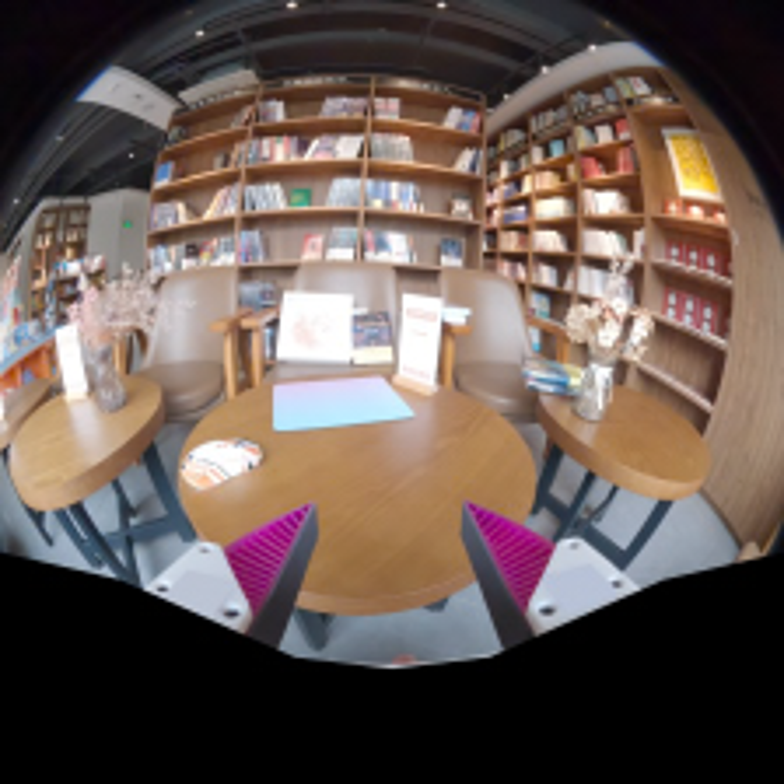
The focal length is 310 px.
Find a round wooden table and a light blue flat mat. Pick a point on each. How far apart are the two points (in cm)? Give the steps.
Round wooden table: at (404, 474), depth ≈ 42.5 cm
Light blue flat mat: at (341, 404), depth ≈ 60.5 cm
Gap across the image ≈ 15.0 cm
Depth gap = 60.5 - 42.5 = 18.0 cm
Straight-line distance = √(gap across the image² + depth gap²) = √(15.0² + 18.0²) = 23.4 cm
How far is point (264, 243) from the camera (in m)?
1.876
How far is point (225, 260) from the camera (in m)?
1.797
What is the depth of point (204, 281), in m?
1.101
